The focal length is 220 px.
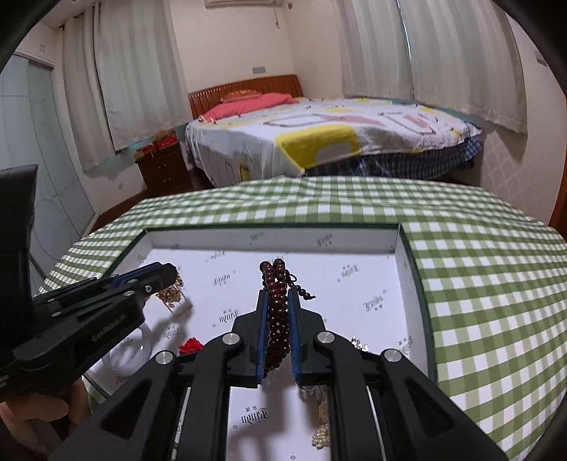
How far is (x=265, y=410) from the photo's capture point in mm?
115

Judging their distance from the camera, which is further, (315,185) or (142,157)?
(142,157)

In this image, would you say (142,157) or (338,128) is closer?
(338,128)

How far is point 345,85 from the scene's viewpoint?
5.286 feet

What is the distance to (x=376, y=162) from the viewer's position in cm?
53.0

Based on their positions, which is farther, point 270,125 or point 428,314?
point 270,125

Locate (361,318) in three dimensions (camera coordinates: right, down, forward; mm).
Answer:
(69, 61, 159)

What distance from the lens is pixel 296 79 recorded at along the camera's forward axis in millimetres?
2220

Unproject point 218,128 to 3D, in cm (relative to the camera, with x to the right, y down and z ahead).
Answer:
(-27.4, -54.1, 89.6)

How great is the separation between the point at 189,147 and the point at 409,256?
2.33m

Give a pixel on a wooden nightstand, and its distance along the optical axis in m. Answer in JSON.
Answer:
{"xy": [163, 170], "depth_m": 1.836}

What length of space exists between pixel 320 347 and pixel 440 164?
3.403 feet

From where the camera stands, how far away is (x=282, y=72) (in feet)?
7.07

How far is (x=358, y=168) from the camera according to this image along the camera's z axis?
51.3 cm

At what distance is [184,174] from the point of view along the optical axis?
1966 mm

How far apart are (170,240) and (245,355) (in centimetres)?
25.5

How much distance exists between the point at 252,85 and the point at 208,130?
62.50 inches

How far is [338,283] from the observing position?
19.2 centimetres

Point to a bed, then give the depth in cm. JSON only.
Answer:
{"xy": [337, 142], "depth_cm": 46.6}
